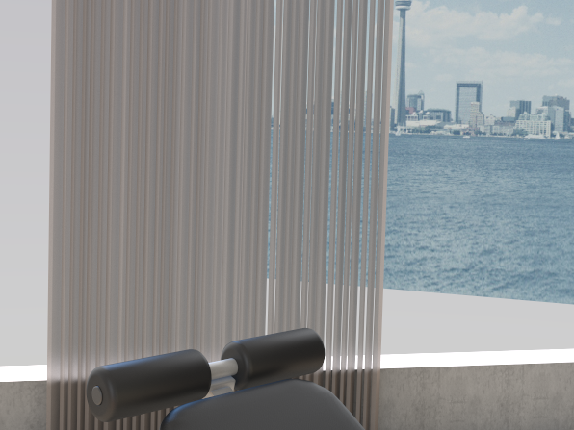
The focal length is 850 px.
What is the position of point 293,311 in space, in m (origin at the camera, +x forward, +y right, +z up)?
(2.91, 0.02, -0.33)

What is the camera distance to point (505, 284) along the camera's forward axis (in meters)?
31.5

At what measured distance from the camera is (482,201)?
3155 centimetres

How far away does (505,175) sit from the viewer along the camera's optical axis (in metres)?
31.2

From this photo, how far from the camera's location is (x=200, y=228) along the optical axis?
2.84 metres

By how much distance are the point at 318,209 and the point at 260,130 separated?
0.34 meters

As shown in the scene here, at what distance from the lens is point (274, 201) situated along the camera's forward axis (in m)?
2.85

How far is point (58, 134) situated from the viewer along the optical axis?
271 cm

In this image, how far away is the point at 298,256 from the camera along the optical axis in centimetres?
290

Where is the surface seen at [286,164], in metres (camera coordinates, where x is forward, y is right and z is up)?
(2.89, 0.00, 0.17)

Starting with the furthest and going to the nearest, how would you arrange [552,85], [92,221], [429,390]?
1. [552,85]
2. [429,390]
3. [92,221]

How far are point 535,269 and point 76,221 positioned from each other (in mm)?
30086

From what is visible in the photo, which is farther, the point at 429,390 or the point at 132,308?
the point at 429,390

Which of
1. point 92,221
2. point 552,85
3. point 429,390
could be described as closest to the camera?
point 92,221

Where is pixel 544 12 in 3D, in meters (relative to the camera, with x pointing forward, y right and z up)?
(30.24, 9.28, 7.32)

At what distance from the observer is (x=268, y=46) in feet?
9.20

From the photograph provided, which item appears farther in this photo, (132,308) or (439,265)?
(439,265)

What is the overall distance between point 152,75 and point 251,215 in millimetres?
560

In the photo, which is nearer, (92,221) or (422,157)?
(92,221)

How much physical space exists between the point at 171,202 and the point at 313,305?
603 millimetres

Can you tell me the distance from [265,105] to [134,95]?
1.39 ft

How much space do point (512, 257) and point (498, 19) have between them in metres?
8.76

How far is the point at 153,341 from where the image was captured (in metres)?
2.83
